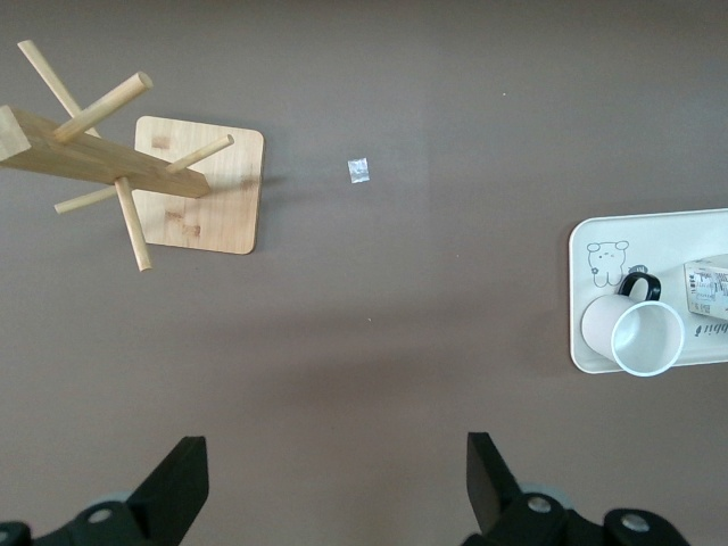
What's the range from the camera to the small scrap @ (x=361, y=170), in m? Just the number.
0.580

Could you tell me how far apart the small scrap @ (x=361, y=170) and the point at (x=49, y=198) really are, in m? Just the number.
0.407

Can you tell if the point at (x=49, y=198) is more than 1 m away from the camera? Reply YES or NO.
NO

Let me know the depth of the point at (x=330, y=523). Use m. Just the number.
0.638

